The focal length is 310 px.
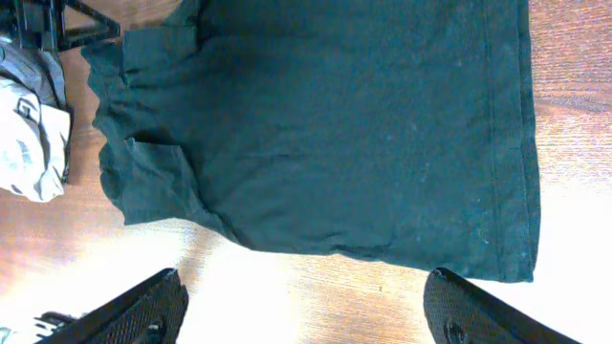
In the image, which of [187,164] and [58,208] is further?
[58,208]

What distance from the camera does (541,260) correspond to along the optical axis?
26.7 cm

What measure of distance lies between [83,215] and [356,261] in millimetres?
475

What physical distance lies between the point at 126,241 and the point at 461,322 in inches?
20.67

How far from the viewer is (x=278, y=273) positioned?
14.85 inches

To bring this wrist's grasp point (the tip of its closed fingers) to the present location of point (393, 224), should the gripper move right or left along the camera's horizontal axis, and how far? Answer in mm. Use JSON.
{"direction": "right", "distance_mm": 92}

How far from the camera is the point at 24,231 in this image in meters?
0.61

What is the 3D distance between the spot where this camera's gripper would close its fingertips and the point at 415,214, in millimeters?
239

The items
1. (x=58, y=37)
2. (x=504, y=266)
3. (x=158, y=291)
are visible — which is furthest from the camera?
(x=58, y=37)

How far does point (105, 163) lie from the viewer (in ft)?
1.56

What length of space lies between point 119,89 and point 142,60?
0.06 metres

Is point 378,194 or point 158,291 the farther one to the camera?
point 378,194

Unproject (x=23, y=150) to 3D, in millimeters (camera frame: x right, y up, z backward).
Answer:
(-430, 32, -472)

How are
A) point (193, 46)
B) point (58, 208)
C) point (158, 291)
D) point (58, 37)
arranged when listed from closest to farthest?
point (158, 291), point (58, 37), point (193, 46), point (58, 208)

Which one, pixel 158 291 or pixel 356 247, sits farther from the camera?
pixel 356 247

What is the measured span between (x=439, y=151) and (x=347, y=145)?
0.09m

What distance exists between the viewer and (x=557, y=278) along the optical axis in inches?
10.37

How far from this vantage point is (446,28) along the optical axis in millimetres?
285

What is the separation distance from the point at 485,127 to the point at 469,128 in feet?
0.04

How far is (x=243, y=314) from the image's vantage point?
0.40 m

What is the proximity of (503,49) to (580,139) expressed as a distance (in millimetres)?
97

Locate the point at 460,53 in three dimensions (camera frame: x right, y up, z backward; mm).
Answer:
(144, 108, -281)

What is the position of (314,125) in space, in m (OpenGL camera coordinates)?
(0.012, 0.050, -0.343)

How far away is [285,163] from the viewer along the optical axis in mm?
360

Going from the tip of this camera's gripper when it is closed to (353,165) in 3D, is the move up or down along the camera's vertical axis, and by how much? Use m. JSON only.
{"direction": "up", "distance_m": 0.040}

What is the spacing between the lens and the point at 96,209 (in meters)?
0.51

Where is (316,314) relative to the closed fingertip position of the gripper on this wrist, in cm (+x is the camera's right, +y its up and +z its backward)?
(1.5, -13.3, -26.5)
